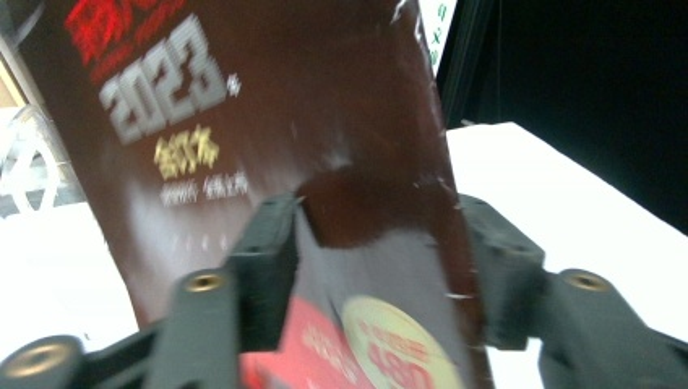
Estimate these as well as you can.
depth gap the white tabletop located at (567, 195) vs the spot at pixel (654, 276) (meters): 0.098
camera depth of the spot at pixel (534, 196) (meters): 0.447
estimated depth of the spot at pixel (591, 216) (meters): 0.422
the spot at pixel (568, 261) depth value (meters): 0.364
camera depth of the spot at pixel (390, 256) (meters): 0.084
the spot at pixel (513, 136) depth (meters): 0.569
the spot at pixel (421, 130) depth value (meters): 0.071
